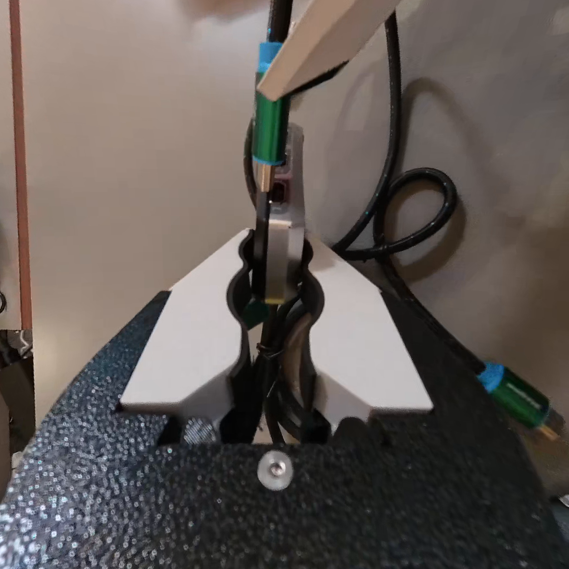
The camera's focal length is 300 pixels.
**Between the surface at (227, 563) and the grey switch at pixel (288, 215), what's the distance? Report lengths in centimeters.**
8.4cm

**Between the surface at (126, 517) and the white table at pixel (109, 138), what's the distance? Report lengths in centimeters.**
32.6cm

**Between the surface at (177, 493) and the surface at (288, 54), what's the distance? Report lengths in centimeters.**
9.5cm

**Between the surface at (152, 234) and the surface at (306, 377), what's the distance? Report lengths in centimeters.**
23.5cm

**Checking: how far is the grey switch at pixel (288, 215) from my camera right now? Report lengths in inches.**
3.9in

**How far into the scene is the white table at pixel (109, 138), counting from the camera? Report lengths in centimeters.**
27.5cm

